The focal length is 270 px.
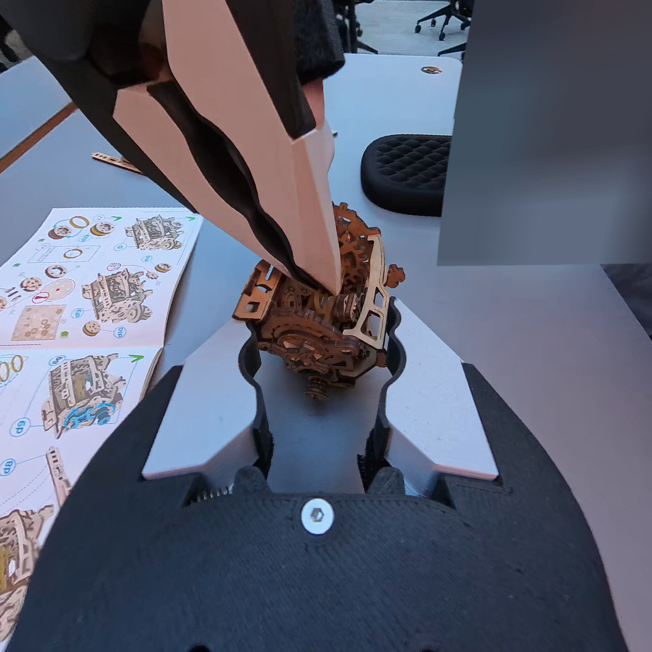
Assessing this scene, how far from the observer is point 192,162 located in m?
0.096

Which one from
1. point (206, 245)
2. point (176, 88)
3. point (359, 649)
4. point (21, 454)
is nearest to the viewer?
point (359, 649)

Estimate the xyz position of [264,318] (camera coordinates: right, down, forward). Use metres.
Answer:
(-0.026, -0.003, 0.117)

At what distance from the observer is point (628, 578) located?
12.6 cm

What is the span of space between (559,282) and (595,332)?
0.159 ft

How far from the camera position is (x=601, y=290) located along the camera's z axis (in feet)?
0.720

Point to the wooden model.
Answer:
(317,317)

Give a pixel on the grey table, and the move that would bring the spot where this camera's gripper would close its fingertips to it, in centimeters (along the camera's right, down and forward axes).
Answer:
[511,352], offset (12.9, 3.3, 3.6)

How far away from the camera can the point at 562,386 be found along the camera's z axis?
17.6cm

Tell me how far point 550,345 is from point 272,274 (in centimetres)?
19.7

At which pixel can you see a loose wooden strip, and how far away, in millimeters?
(112,162), 298 millimeters

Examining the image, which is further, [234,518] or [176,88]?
[176,88]

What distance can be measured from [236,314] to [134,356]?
110mm

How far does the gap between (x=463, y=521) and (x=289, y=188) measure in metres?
0.096

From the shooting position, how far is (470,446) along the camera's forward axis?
0.215ft

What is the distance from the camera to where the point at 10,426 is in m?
0.153

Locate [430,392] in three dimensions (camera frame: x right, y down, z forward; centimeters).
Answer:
(3.1, 1.9, 8.0)

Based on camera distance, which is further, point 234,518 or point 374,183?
point 374,183

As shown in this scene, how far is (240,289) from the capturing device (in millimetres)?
213

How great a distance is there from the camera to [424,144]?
302 mm

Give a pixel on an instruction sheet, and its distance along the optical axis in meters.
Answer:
(88,300), 0.198 meters
